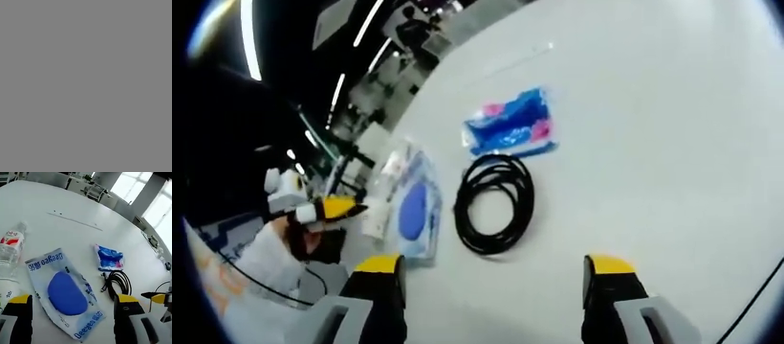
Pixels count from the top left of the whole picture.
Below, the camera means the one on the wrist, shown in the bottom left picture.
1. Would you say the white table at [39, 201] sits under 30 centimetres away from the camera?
No
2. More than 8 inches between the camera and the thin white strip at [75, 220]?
Yes
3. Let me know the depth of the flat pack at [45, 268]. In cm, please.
Approx. 20.3 centimetres
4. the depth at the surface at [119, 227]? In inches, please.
Approx. 27.5 inches
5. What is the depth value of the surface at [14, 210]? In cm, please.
Approx. 26.7 centimetres
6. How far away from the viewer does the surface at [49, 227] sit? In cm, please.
Approx. 30.8 centimetres
